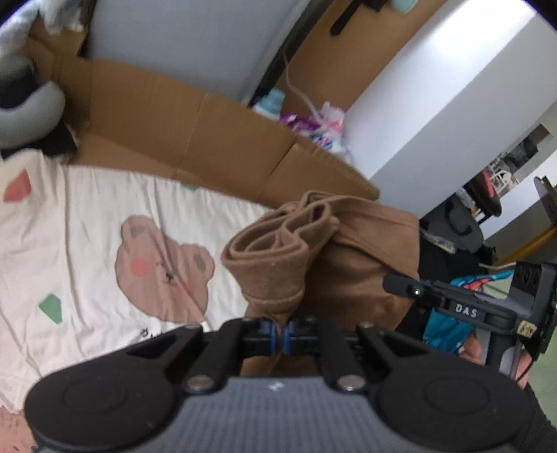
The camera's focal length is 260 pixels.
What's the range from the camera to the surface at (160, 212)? 47.3 centimeters
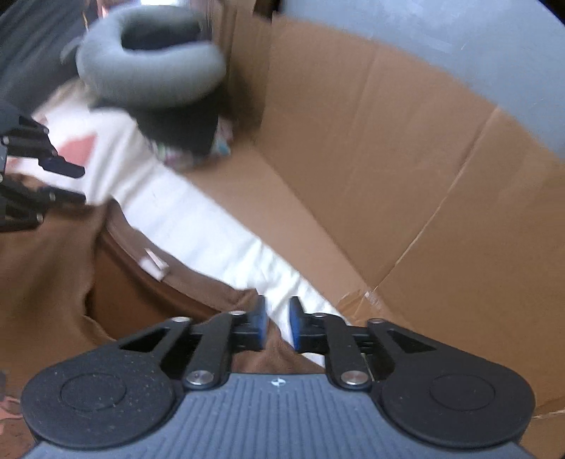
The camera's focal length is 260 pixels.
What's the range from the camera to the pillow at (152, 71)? 27.1 centimeters
